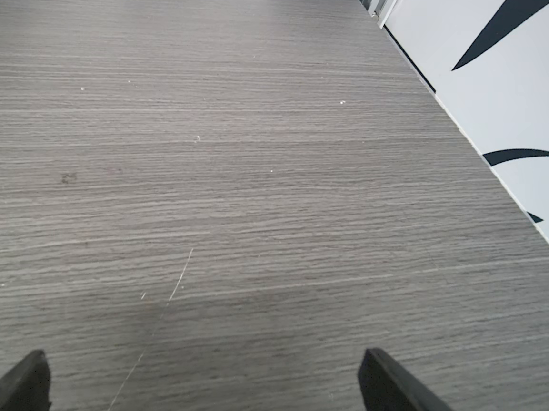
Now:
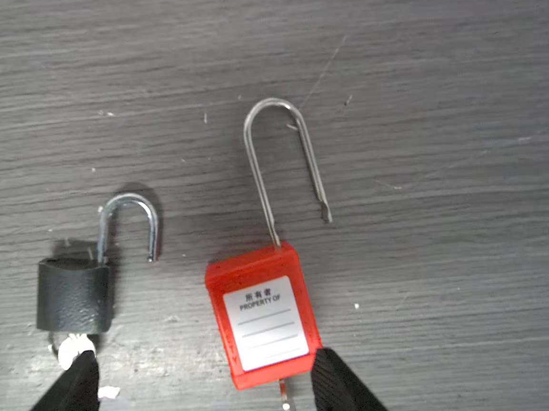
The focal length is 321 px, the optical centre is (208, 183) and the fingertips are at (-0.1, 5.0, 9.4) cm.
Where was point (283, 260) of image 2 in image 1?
out of view
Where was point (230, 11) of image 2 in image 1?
[25, 328]
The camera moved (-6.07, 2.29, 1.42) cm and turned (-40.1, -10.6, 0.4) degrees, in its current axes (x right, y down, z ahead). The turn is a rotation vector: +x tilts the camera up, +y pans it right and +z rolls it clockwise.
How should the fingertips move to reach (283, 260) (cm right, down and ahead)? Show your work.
Same point in image 1: out of view, so can't triangulate
Depth by eye ≈ 12.7 cm
Right of the camera ≈ 3.0 cm
Down from the camera ≈ 2.9 cm
From the fingertips = (right, down, depth) − fingertips = (3.0, 2.9, 12.7) − (-0.1, 5.0, 9.4) = (3.1, -2.1, 3.3) cm
Would the fingertips close on that exact spot? no
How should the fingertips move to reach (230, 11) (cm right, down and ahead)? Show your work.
Same point in image 1: (25, 328)
Lens distortion: small
With the camera's turn undone = (25, 328) rotated by (40.1, 10.6, -0.4) degrees = (105, 91)
Parallax in x = 105 − 230 = -125 px
Pixels from centre = 105 − 208 = -103 px
Depth = (focal length × move right − pixels from centre × move ahead) ÷ parallax = (321 × (-6.07) − (-103) × 1.42) ÷ (-125) = (-1948.47 − (-146.26)) ÷ (-125) = -1802.21 ÷ (-125) = 14.4 cm
Right of the camera ≈ 1.0 cm
Down from the camera ≈ -7.3 cm
From the fingertips = (right, down, depth) − fingertips = (1.0, -7.3, 14.4) − (-0.1, 5.0, 9.4) = (1.1, -12.3, 5.0) cm
Would the fingertips close on that exact spot? no
